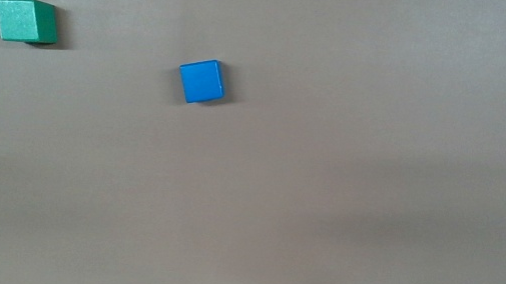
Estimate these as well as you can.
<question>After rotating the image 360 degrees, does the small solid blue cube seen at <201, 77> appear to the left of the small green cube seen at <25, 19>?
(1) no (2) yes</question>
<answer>(1) no</answer>
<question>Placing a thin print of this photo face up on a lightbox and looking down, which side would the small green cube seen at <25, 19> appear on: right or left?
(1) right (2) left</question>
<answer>(2) left</answer>
